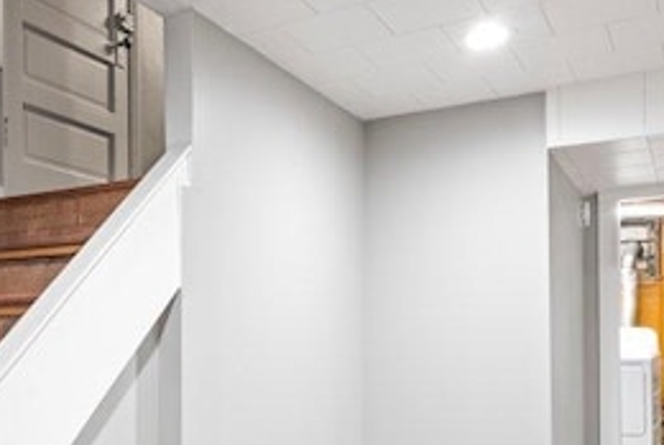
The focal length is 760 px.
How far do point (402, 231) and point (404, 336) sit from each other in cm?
55

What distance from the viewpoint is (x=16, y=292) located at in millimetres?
2514

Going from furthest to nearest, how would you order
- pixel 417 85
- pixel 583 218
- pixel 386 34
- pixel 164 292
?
pixel 583 218
pixel 417 85
pixel 386 34
pixel 164 292

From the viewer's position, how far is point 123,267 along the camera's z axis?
2.27m

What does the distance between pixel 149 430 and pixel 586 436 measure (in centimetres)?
310

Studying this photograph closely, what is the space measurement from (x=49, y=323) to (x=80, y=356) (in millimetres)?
178

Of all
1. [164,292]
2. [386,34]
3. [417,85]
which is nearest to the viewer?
[164,292]

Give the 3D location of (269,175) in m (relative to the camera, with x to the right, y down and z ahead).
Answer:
(-0.28, -0.19, 3.27)

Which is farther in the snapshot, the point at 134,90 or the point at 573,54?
the point at 134,90

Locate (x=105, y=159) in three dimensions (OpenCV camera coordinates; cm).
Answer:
(-123, -34, 404)

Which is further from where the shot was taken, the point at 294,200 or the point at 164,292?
the point at 294,200

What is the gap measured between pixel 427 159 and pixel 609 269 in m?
1.55

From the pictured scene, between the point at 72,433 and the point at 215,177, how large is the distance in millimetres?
1215

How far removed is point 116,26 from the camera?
166 inches

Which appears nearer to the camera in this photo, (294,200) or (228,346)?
(228,346)

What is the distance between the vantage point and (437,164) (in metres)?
4.12

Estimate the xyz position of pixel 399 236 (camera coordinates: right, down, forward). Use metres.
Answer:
(0.33, 0.09, 4.15)

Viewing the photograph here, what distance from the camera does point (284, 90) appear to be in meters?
3.45

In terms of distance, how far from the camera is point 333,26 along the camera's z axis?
3065 millimetres

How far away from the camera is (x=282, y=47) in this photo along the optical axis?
127 inches

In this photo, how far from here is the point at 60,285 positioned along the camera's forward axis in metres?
2.02

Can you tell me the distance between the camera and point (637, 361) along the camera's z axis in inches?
265

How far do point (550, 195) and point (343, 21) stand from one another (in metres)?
1.48
